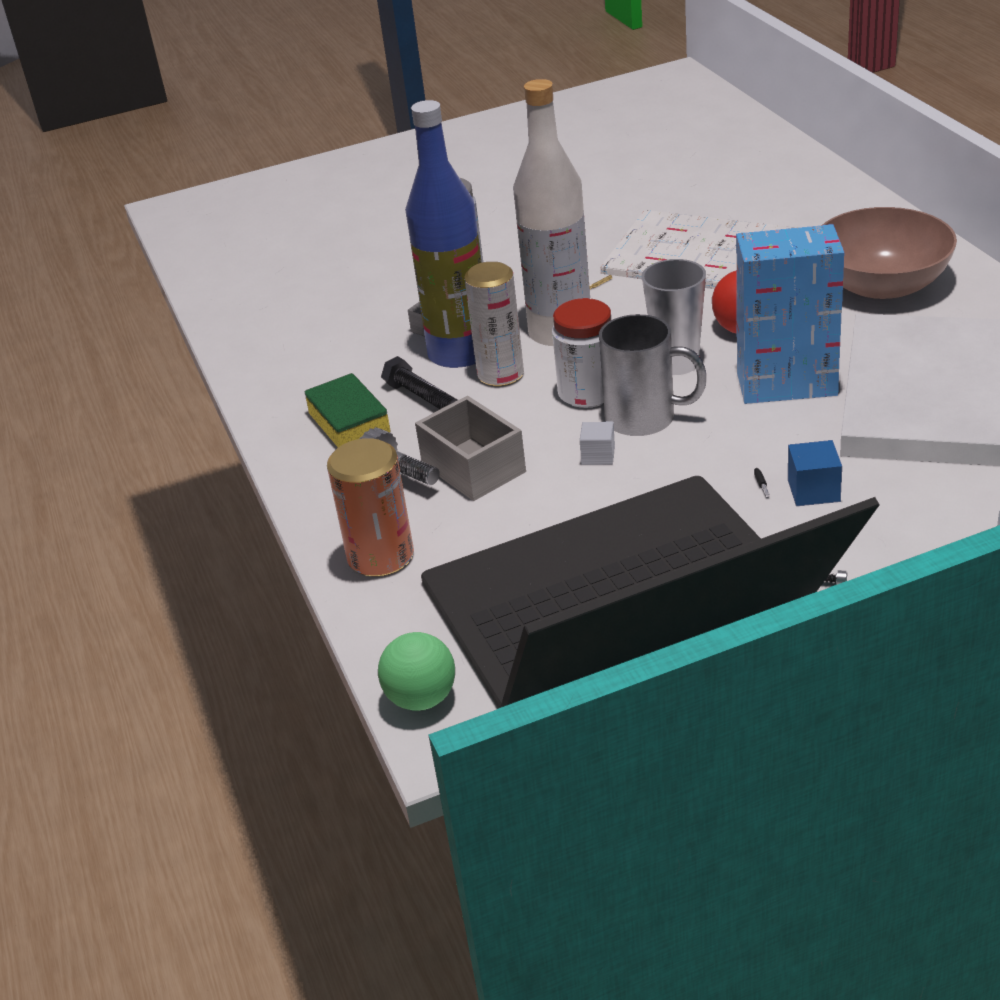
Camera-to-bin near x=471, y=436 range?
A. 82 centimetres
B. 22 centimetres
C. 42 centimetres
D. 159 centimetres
D

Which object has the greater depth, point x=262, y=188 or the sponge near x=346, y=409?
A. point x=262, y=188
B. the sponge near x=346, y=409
A

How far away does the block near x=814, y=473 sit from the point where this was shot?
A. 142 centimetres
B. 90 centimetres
A

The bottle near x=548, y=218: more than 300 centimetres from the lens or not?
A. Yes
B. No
B

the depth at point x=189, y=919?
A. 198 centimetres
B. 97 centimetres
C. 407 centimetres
A

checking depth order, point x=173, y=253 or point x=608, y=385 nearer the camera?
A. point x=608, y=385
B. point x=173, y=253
A

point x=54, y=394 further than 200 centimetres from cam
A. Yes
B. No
A

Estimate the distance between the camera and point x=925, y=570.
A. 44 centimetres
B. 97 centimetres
B

